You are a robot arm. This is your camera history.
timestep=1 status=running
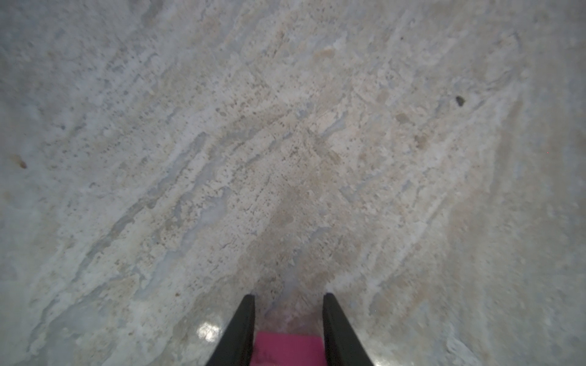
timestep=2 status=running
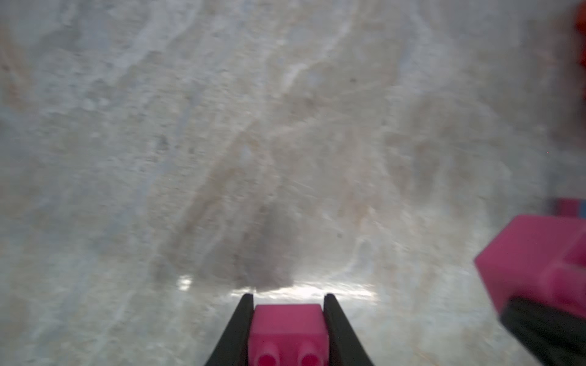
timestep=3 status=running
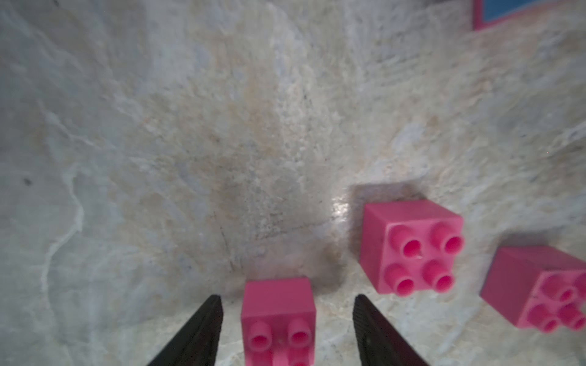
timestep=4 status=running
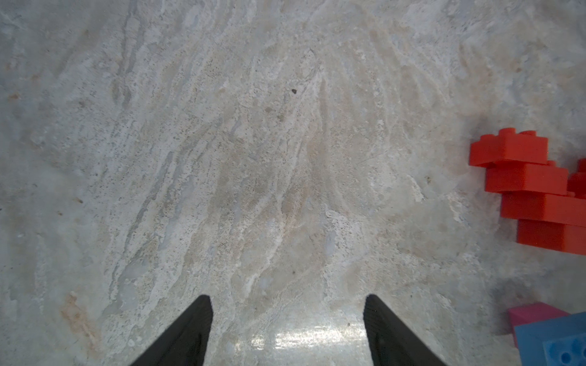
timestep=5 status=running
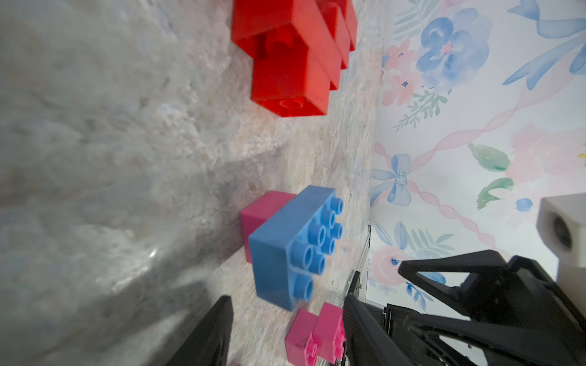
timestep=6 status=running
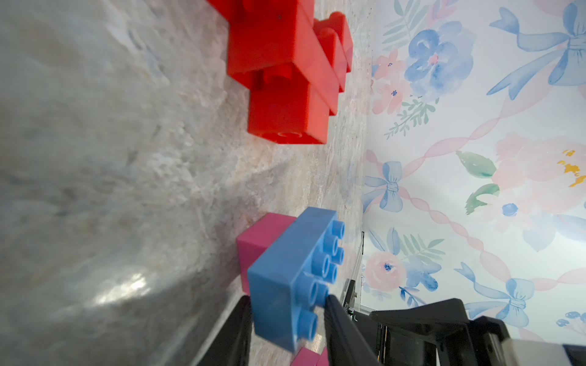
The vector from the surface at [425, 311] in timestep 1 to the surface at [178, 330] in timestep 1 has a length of 11.7 centimetres.
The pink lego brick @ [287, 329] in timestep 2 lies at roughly 8.4 centimetres from the camera.
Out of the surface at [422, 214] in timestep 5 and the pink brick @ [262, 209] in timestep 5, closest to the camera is the pink brick @ [262, 209] in timestep 5.
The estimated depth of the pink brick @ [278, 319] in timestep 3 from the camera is 8.4 centimetres.
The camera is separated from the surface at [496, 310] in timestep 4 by 17.6 centimetres.
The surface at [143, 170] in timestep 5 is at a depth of 6.1 centimetres.
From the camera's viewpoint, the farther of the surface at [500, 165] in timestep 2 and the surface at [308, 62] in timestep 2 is the surface at [500, 165] in timestep 2.
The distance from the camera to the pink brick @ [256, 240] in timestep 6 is 9.5 centimetres.
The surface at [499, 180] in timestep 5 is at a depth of 48.4 centimetres.
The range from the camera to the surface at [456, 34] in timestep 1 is 9.6 centimetres.
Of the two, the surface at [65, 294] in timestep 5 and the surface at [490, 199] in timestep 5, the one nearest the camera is the surface at [65, 294] in timestep 5.
